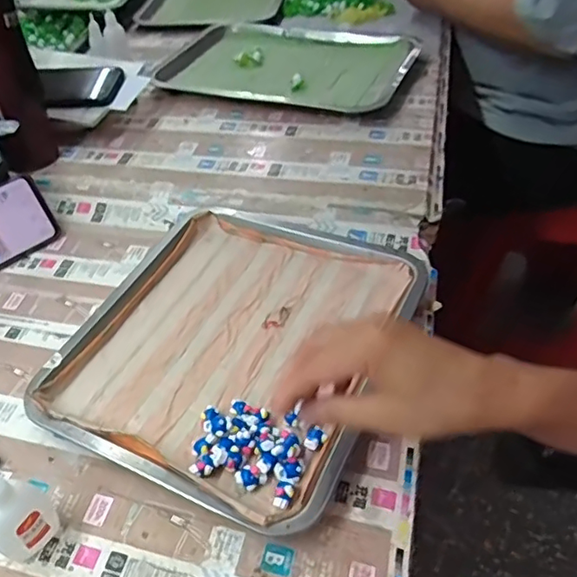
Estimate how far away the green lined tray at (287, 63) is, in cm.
79.6
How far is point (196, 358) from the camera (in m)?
0.480
